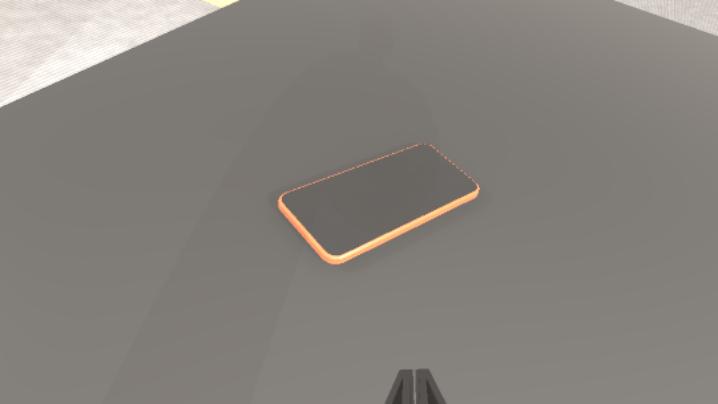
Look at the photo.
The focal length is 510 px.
If the jaws kept going straight ahead, would they pass within 0.03 m of the surface at (399, 180)? Return a boolean.
=> False
What is the separation between the fingertips and the surface at (242, 121)? I need it in m. Reply in plain English.
=> Distance from the fingertips to the surface at (242, 121): 0.371 m.
Within 0.018 m, is the end effector aimed at the phone located at (375, 201)? Return a boolean.
=> False
Fingertips to the surface at (237, 184): how far? I need it in m. Reply in plain English.
=> From the fingertips, the distance to the surface at (237, 184) comes to 0.298 m.
how much further forward from the fingertips to the phone located at (375, 201)
I need it in m. Reply in plain English.
=> For the fingertips to be even with the phone located at (375, 201), the arm must advance 0.264 m.
